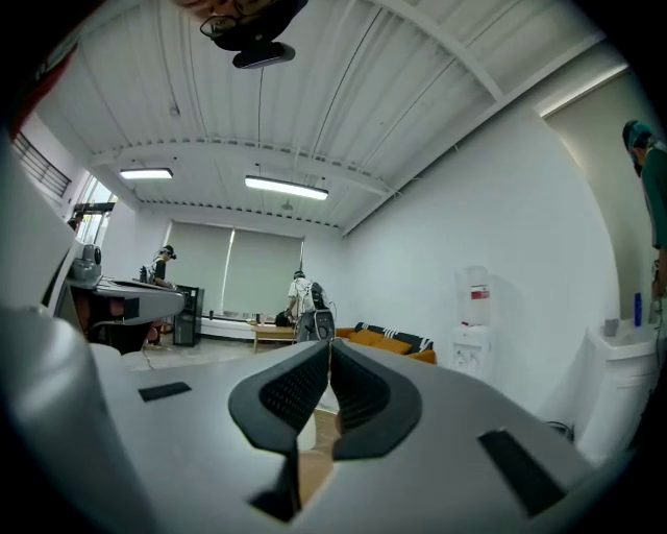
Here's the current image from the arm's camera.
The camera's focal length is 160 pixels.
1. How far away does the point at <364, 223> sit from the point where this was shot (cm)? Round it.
Roughly 324 centimetres from the viewpoint.
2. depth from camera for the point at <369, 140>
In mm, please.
1582 millimetres or so.
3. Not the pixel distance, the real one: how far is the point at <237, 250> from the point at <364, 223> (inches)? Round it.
About 115 inches apart.
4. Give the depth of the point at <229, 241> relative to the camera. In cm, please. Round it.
It's about 323 centimetres away.
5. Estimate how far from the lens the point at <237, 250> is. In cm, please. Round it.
Somewhere near 327 centimetres.
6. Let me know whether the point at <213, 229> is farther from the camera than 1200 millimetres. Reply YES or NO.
YES.
